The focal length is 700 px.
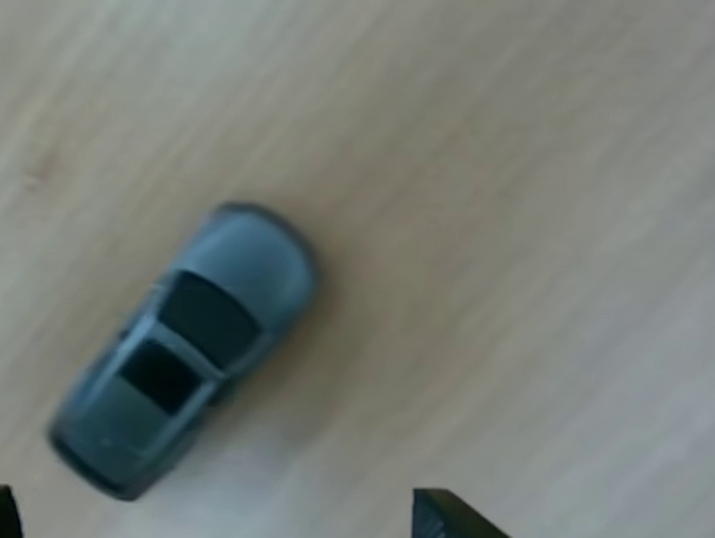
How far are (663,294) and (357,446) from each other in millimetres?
72

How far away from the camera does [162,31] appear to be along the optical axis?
0.148m

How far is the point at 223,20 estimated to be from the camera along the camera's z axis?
0.487 feet

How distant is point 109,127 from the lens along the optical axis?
0.149 m

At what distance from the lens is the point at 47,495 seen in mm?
154

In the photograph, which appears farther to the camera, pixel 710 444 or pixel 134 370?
pixel 710 444

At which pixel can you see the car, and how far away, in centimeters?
(180, 355), 13.4 centimeters

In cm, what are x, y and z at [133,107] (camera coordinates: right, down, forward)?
(-4.8, -3.4, 14.9)

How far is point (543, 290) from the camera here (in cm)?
15.2

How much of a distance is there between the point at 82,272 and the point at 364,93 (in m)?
0.072

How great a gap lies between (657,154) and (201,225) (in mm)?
96

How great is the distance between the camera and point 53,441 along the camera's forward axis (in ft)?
0.449

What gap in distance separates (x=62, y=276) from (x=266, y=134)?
0.055 metres

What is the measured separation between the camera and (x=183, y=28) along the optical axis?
0.487ft

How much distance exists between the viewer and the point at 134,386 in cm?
13.3

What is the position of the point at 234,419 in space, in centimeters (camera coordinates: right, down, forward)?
(-2.8, 3.4, 15.3)
